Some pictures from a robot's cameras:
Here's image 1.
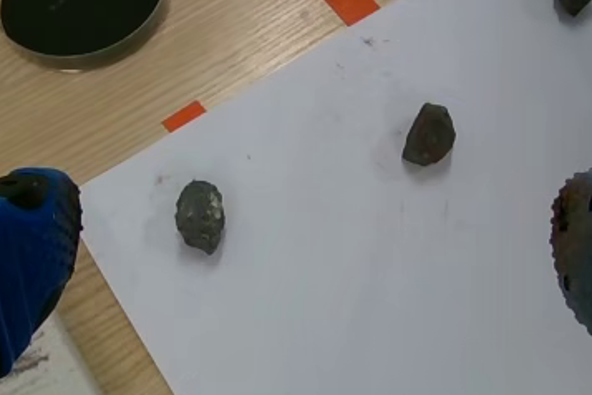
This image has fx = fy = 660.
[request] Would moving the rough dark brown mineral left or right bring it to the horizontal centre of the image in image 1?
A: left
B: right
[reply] B: right
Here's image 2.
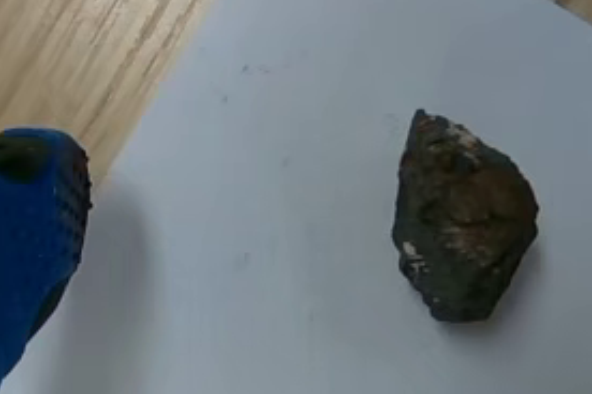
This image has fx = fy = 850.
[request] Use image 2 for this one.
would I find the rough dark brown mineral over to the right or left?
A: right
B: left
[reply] A: right
